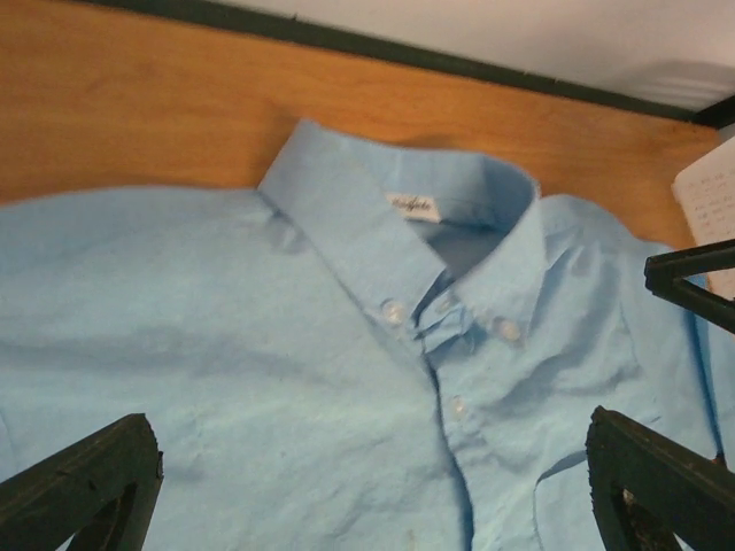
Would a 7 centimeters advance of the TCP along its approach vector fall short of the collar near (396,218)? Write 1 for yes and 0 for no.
1
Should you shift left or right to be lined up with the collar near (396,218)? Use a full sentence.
In this image, the collar near (396,218) sits on the gripper's right.
